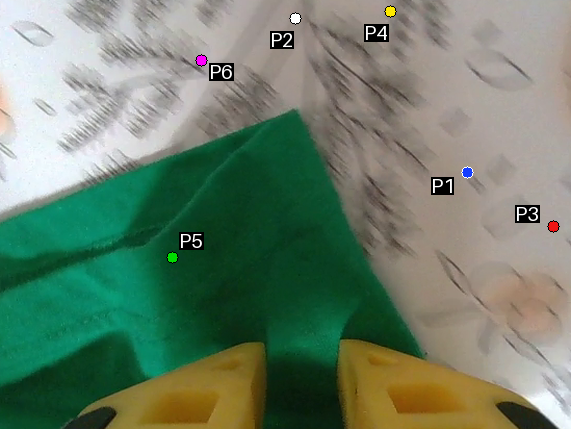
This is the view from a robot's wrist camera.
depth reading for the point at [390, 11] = 3.0 in
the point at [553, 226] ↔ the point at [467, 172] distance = 0.7 in
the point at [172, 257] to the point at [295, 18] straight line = 2.3 in
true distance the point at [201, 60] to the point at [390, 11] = 1.6 in
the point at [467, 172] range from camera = 3.0 in
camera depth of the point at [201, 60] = 3.5 in
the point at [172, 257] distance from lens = 3.7 in
